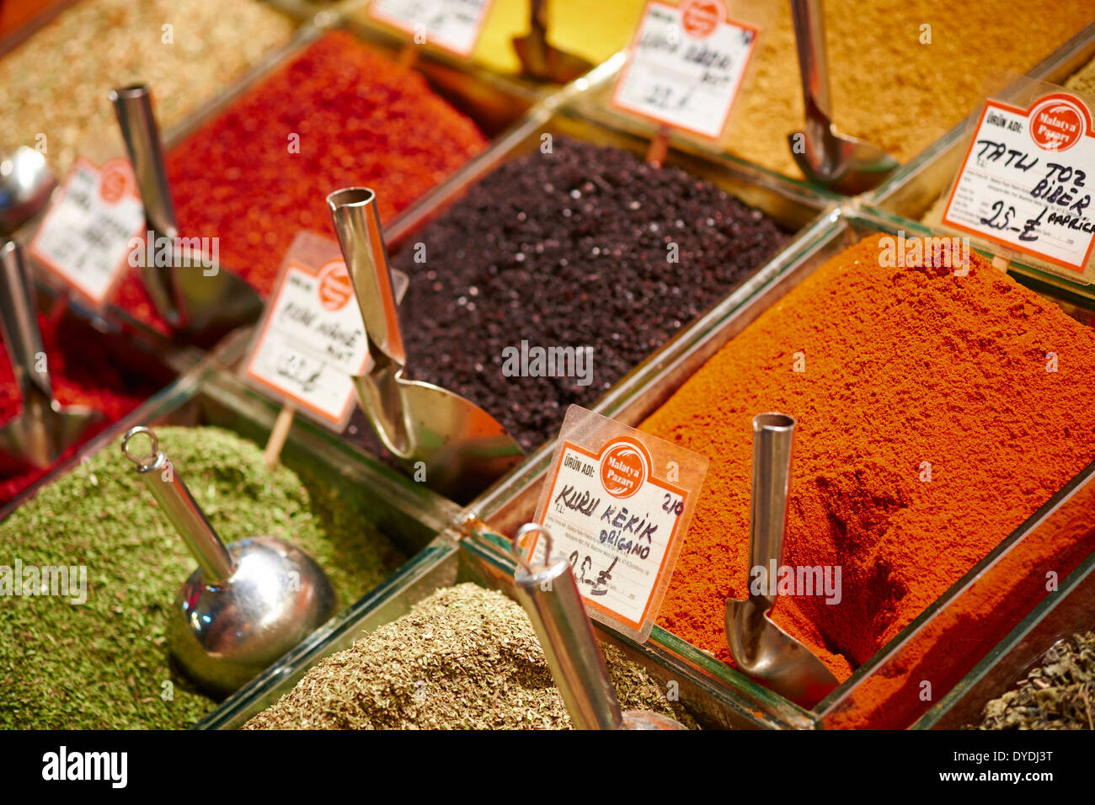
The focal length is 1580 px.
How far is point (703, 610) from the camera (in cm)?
72.8
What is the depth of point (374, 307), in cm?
77.2
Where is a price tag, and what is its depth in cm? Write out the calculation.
Position in the image: (619, 514)
Opposite edges: (610, 421), (632, 637)
Size in the image = √((632 − 610)² + (637 − 421)²) = 217 px
Actual size ≈ 9.7 cm
Distance from the camera = focal length × actual size ÷ size in the image = 1580 × 9.7 ÷ 217 = 70.6 cm
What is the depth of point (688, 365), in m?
0.846
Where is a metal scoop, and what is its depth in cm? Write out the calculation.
Position in the image: (397, 397)
Opposite edges: (329, 196), (470, 498)
Size in the image = √((470 − 329)² + (498 − 196)²) = 333 px
Actual size ≈ 17.4 cm
Distance from the camera = focal length × actual size ÷ size in the image = 1580 × 17.4 ÷ 333 = 82.6 cm
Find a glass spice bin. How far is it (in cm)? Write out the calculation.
Position in the image: (584, 130)
Opposite edges: (220, 345), (833, 196)
Size in the image = √((833 − 220)² + (345 − 196)²) = 631 px
Actual size ≈ 40.7 cm
Distance from the camera = focal length × actual size ÷ size in the image = 1580 × 40.7 ÷ 631 = 101.9 cm
